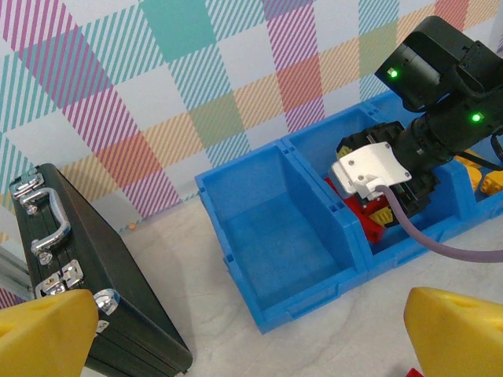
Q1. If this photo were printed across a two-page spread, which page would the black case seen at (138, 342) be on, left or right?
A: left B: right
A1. A

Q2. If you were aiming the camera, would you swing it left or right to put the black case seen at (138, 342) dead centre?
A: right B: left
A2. B

